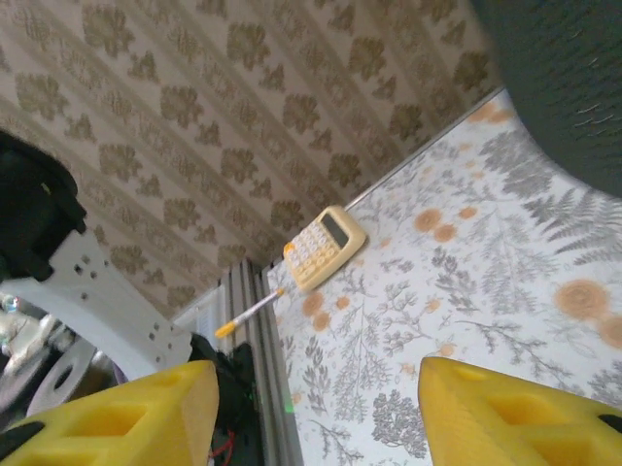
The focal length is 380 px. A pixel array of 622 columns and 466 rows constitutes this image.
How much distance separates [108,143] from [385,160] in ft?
1.589

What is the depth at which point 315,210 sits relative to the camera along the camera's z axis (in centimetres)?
75.3

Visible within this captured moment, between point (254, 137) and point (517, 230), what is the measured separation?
0.435 metres

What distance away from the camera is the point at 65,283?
0.284 metres

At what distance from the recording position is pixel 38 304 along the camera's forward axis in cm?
28.7

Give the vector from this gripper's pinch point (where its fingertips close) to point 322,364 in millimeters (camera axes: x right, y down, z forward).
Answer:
(9, 130, 383)

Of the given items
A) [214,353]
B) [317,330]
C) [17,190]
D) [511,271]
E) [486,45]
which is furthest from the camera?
[486,45]

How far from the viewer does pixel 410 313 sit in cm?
44.3

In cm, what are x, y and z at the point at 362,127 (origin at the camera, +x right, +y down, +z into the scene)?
(8.7, -19.0, 68.5)

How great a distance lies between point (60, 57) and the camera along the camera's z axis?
0.536 meters

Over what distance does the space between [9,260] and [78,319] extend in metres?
0.084

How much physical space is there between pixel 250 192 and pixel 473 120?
0.401m

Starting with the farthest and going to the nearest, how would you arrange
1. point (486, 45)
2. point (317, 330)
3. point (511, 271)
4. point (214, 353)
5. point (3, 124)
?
point (486, 45)
point (3, 124)
point (317, 330)
point (214, 353)
point (511, 271)

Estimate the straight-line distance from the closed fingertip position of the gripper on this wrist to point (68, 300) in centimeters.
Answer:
27.6

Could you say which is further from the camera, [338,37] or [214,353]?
[338,37]

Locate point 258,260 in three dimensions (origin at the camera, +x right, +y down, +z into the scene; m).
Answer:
(-0.115, 0.058, 0.785)

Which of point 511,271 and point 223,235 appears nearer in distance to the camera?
point 511,271

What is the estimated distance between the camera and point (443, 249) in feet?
1.556

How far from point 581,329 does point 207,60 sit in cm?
58.4

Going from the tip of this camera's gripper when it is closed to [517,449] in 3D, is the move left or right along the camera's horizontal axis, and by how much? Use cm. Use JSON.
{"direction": "right", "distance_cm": 2.9}

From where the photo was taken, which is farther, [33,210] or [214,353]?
[214,353]

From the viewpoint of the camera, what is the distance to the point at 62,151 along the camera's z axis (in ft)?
1.970

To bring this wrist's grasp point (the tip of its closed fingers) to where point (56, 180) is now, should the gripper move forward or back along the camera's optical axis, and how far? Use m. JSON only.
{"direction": "forward", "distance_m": 0.189}

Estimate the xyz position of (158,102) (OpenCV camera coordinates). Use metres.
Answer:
(-0.244, -0.205, 0.594)

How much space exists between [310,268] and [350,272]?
0.062 m

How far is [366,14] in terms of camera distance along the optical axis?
1.937 feet

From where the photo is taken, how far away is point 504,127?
54.7 cm
